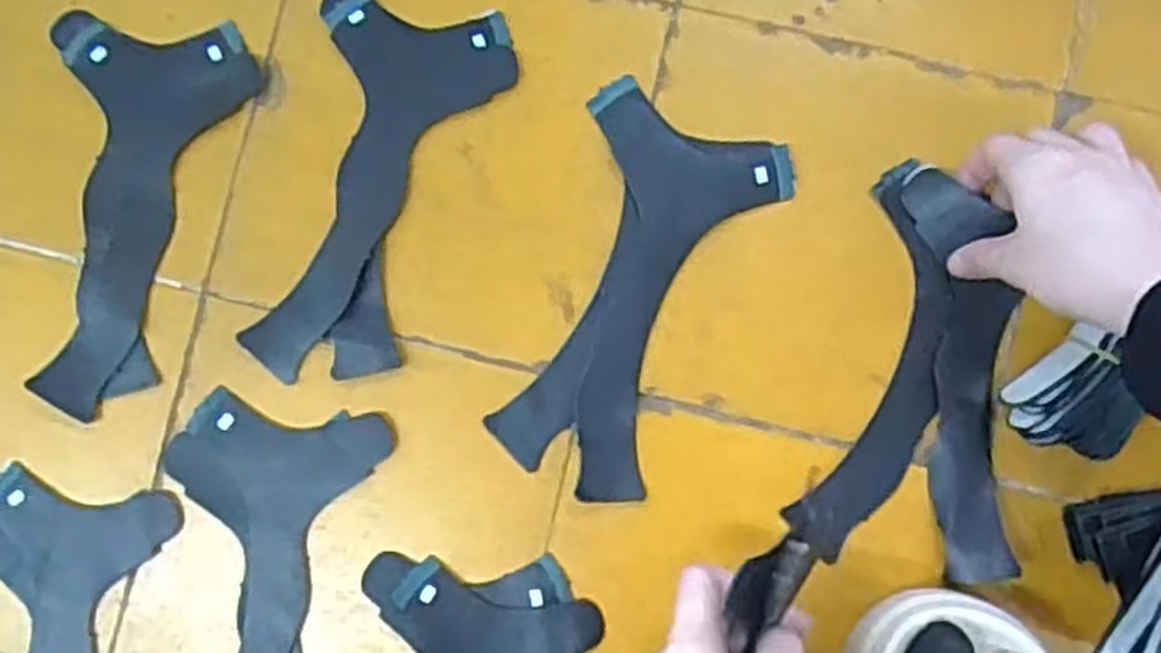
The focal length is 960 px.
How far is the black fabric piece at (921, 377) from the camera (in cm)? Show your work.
Endpoints: (898, 164), (831, 561)
True size ~ 19.8 cm
Size in the image = sqrt((898 - 831)**2 + (561 - 164)**2) = 403 px
Distance from the camera = focal length * true size / size in the image = 960 * 19.8 / 403 = 47.2 cm
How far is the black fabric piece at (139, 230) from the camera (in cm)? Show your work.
Endpoints: (108, 23), (81, 421)
True size ~ 20.6 cm
Size in the image = sqrt((108 - 81)**2 + (421 - 23)**2) = 399 px
Distance from the camera = focal length * true size / size in the image = 960 * 20.6 / 399 = 49.6 cm
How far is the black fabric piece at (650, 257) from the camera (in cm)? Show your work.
Endpoints: (740, 142), (580, 501)
True size ~ 20.0 cm
Size in the image = sqrt((740 - 580)**2 + (501 - 142)**2) = 393 px
Distance from the camera = focal length * true size / size in the image = 960 * 20.0 / 393 = 48.9 cm
